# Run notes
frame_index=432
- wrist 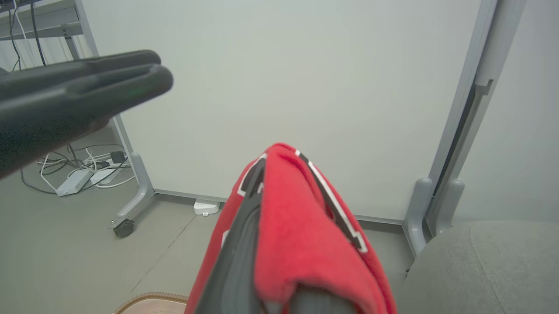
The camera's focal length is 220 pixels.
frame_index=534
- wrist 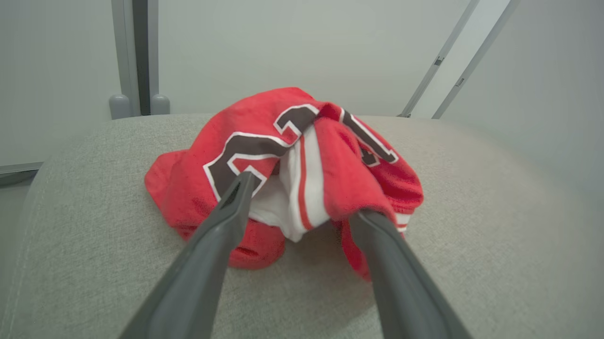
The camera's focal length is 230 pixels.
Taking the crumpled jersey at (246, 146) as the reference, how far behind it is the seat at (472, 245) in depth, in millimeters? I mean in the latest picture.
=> 100 mm
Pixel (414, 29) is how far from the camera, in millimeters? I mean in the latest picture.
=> 849 mm
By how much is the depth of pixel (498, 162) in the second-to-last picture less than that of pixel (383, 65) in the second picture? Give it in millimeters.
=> 379 mm
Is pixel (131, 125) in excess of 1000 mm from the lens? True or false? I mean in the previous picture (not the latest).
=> false
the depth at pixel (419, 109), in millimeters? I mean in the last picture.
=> 1224 mm
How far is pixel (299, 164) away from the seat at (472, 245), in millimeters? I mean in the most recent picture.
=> 227 mm
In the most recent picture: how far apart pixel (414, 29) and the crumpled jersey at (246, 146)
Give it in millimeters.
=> 992 mm
